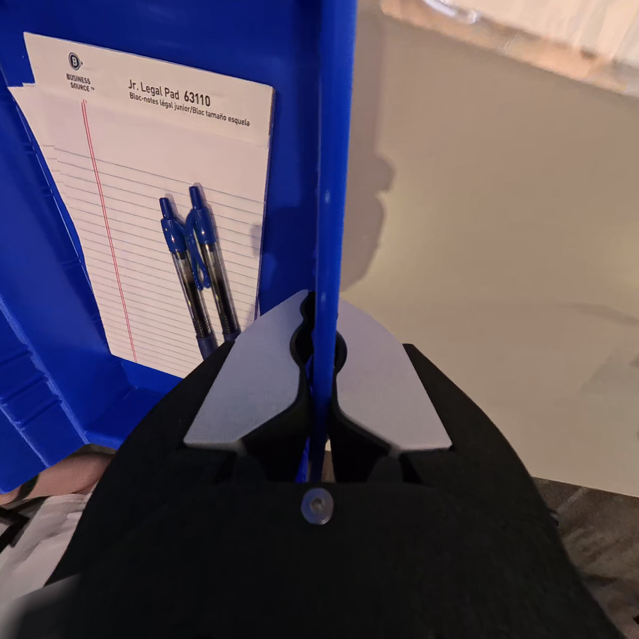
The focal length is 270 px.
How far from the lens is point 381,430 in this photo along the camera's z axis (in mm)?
66

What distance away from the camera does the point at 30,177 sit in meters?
0.158

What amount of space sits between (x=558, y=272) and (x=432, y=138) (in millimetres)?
192

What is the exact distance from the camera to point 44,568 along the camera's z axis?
0.445 metres

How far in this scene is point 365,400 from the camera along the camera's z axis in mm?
73

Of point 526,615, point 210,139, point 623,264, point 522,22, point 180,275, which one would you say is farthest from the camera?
point 623,264

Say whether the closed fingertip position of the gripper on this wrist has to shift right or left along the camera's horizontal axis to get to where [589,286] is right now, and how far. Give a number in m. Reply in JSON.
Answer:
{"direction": "right", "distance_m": 0.286}

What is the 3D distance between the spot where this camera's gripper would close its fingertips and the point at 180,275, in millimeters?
91

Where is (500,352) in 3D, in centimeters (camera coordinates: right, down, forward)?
(22.6, 4.2, 33.6)

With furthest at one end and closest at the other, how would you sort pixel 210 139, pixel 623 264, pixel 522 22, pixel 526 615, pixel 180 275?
pixel 623 264 → pixel 522 22 → pixel 180 275 → pixel 210 139 → pixel 526 615

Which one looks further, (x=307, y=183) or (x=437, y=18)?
(x=437, y=18)

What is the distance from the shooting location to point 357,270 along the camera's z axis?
1.001ft

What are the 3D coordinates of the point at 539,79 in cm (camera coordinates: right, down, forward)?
(17.3, -18.9, 21.1)

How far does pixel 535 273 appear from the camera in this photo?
28.4 cm

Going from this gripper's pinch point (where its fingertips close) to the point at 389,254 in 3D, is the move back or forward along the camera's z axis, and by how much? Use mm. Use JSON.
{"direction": "forward", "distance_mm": 150}

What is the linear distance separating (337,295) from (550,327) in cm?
35.6

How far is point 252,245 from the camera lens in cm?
15.7

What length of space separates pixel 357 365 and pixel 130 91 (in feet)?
0.553

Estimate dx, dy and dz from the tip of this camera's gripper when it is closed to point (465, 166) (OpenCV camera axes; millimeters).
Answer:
(134, -129, 102)

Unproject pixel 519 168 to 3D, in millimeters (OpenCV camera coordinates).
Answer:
(180, -136, 241)

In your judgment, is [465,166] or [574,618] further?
[465,166]

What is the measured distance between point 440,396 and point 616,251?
13.11 inches

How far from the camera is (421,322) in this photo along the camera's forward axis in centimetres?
32.9

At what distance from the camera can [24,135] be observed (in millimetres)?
152

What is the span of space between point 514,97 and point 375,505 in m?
0.311

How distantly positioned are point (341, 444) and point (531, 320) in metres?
0.338
